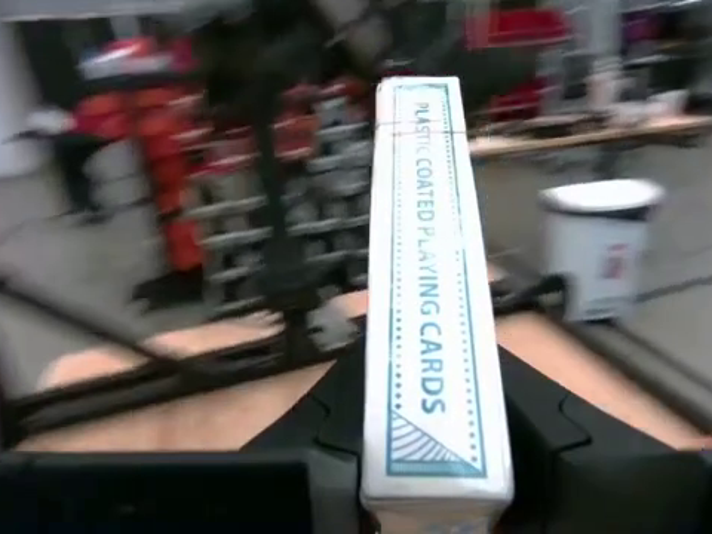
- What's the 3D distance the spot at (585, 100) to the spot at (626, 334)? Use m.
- Approx. 1.51 m
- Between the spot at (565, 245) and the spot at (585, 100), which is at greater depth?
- The spot at (585, 100)
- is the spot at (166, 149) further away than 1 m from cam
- Yes
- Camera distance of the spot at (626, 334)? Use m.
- Approx. 2.12 m
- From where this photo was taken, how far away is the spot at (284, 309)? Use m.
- Approx. 0.65 m
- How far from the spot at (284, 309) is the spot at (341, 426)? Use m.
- Approx. 0.60 m
